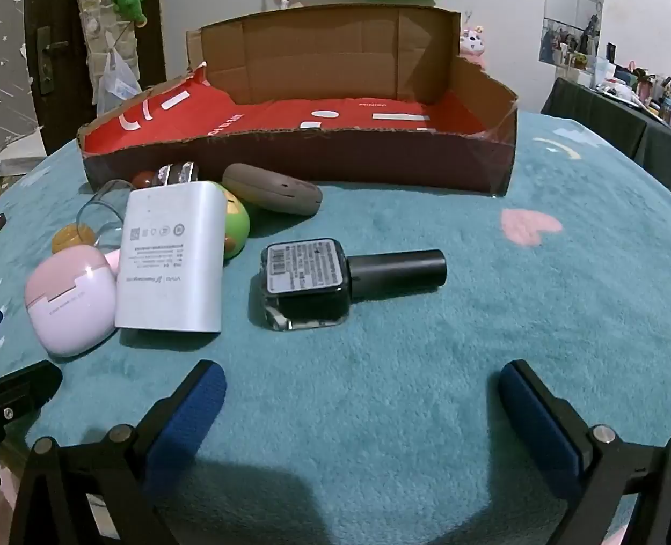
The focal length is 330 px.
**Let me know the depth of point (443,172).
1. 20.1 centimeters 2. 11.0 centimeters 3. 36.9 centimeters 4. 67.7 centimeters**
1

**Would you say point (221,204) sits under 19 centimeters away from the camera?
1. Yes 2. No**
1

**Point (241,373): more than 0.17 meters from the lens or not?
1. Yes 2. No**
2

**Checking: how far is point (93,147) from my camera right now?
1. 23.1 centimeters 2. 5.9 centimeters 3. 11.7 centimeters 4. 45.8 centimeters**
1

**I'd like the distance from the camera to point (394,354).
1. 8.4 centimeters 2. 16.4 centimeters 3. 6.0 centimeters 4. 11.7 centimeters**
4

